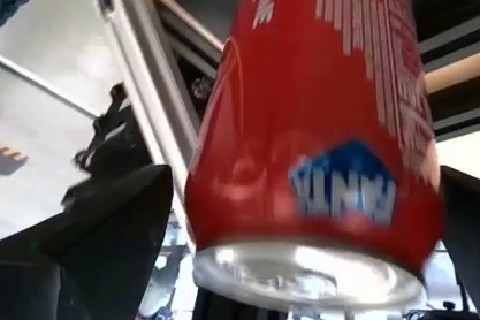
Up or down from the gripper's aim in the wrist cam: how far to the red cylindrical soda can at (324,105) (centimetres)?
Up: 3.0 centimetres.
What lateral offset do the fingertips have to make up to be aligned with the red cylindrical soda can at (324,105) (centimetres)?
Right: 0.2 centimetres.
